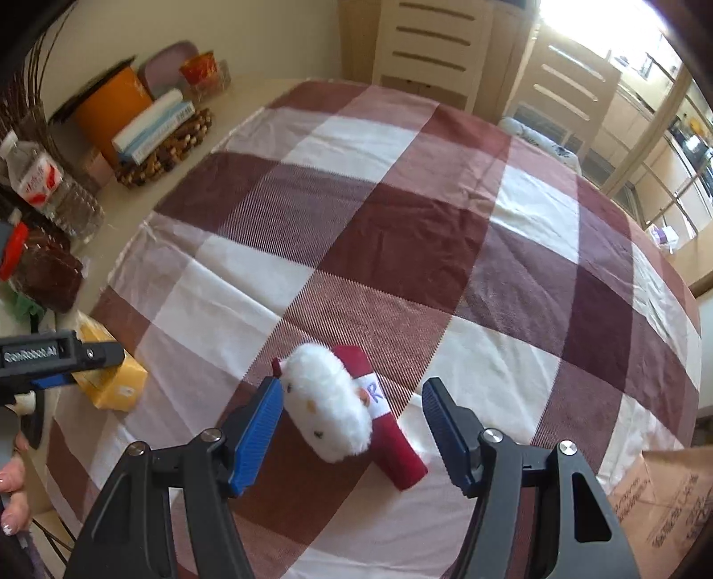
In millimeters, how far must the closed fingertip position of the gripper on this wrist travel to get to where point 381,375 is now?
56

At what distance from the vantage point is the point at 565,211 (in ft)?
0.730

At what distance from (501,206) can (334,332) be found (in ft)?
0.651

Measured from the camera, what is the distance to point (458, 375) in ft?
0.583

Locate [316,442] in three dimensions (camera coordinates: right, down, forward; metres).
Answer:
(-0.019, 0.074, 0.137)

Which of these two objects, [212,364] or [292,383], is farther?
[212,364]

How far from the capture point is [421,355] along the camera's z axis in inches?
7.23

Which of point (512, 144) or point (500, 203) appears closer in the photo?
point (500, 203)

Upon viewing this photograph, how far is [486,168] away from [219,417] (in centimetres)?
34.2

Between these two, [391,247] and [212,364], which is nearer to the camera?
[212,364]

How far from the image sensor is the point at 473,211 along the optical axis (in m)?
0.221

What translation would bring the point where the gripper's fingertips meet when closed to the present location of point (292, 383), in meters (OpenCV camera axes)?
(-0.031, 0.003, 0.008)

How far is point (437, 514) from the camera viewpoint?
145 millimetres

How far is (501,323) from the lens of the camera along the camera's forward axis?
188 millimetres

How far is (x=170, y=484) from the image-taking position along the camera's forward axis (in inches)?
2.38

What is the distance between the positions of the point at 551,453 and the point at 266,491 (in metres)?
0.177

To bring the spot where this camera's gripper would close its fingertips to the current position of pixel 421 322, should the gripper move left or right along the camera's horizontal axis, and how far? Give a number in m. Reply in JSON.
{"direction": "right", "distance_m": 0.049}

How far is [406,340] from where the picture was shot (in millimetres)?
188

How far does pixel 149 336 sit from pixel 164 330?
0.019 metres

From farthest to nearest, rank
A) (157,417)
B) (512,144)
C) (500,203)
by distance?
(512,144) > (500,203) > (157,417)

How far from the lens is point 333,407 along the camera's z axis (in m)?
0.128

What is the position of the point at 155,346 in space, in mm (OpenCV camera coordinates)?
(-170, 33, 192)

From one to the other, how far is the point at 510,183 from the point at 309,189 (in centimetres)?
21.0

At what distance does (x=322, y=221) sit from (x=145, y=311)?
0.186 meters

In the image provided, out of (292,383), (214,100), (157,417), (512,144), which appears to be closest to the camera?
(292,383)

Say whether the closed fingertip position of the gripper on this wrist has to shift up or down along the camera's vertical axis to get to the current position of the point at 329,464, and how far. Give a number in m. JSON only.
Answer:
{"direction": "down", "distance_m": 0.069}

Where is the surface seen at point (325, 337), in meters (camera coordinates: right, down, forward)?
(-0.018, 0.021, 0.190)
